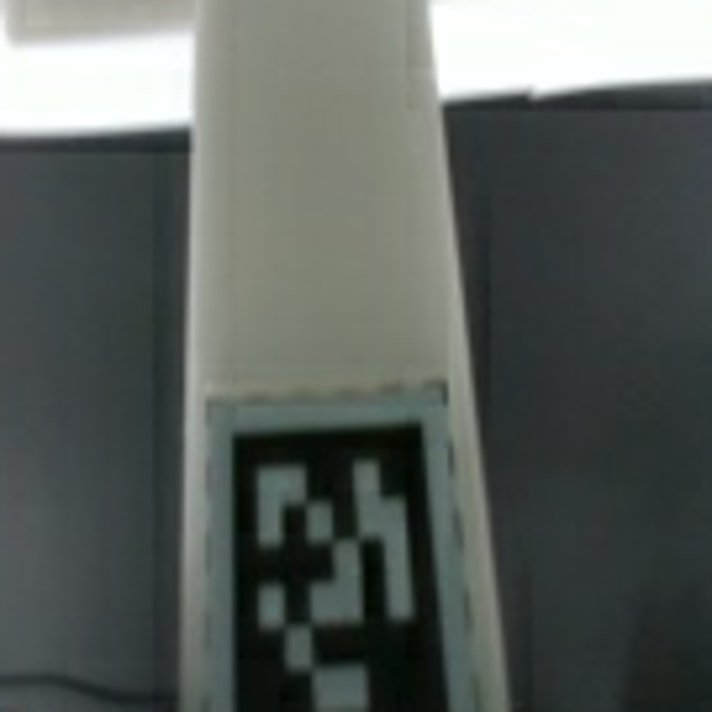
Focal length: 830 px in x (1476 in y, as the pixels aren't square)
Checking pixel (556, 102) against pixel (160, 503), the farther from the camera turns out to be pixel (160, 503).
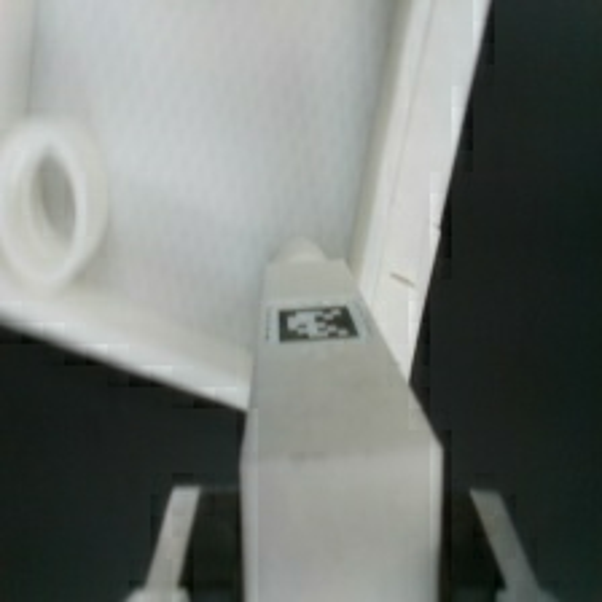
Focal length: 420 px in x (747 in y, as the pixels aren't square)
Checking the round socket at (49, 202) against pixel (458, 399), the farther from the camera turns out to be pixel (458, 399).
